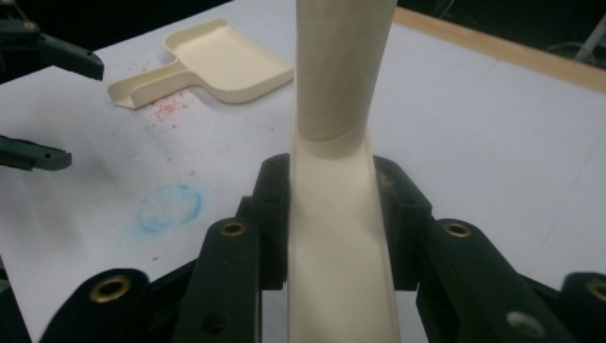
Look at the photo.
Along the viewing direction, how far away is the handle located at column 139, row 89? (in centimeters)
Roughly 31.3 centimeters from the viewpoint.
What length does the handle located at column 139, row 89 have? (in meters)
It's about 0.085 meters long.
